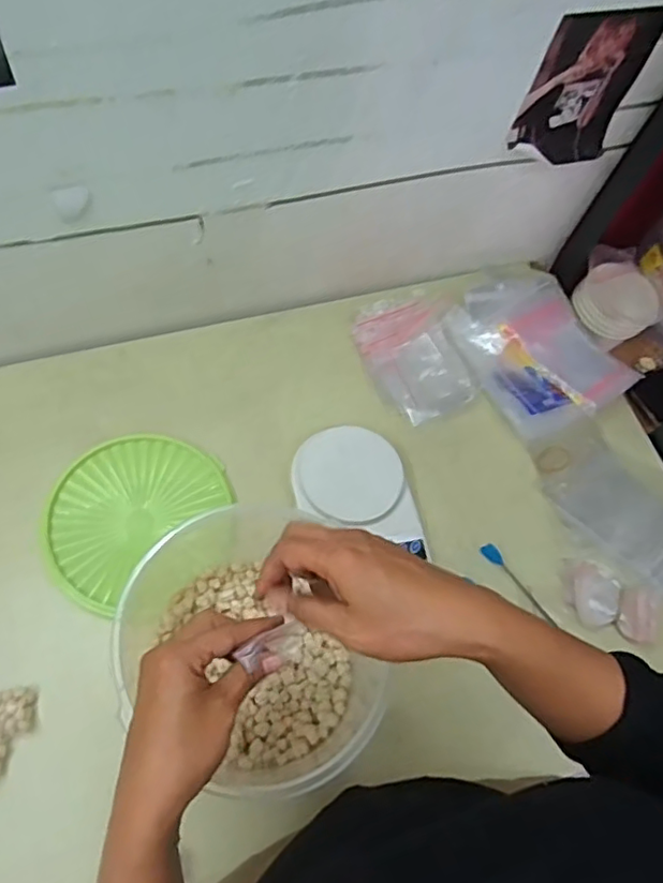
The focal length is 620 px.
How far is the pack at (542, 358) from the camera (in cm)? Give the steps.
Endpoints: (480, 284), (587, 414)
Physical span ~ 21.0 cm
Span in pixels = sqrt((587 - 480)**2 + (414 - 284)**2) = 168 px
Distance from the camera = focal length * physical span / span in pixels = 620 * 21.0 / 168 = 77.5 cm
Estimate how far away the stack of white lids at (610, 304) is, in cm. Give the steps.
Endpoints: (581, 323), (649, 279)
Physical span ~ 11.0 cm
Span in pixels = sqrt((649 - 581)**2 + (323 - 279)**2) = 81 px
Distance from the camera = focal length * physical span / span in pixels = 620 * 11.0 / 81 = 84.2 cm
